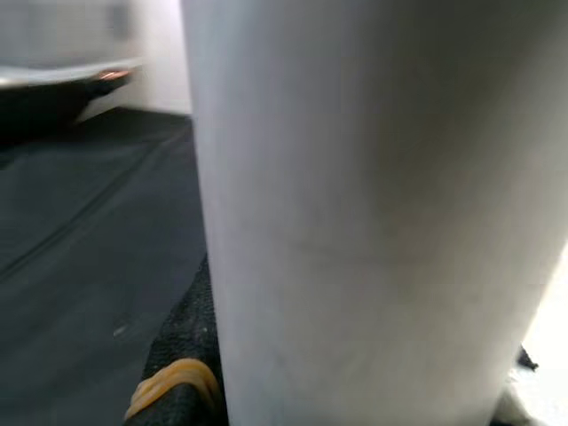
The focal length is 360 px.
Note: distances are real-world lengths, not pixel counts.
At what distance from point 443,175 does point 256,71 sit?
0.027m

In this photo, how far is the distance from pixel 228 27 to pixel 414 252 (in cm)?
3.9

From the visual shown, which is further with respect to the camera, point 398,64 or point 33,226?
point 33,226

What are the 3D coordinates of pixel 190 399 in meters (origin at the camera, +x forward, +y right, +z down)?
(0.056, -0.015, 0.029)

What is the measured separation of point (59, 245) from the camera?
290mm

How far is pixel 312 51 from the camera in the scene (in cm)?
4.3

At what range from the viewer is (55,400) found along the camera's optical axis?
0.193 meters

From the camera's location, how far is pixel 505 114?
4.3 cm

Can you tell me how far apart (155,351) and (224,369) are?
12mm

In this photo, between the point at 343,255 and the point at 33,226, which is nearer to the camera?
the point at 343,255

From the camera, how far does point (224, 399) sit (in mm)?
62

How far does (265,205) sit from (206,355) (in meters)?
0.029

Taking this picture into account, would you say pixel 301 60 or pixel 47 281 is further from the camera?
pixel 47 281

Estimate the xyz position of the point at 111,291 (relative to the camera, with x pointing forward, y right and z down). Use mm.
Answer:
(258, -124, 57)

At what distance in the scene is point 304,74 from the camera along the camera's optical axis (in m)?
0.044

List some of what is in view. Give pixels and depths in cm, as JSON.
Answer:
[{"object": "white shaft", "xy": [373, 213], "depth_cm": 4.8}]

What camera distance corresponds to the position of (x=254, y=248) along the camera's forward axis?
0.056 metres

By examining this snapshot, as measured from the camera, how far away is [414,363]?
0.058 meters
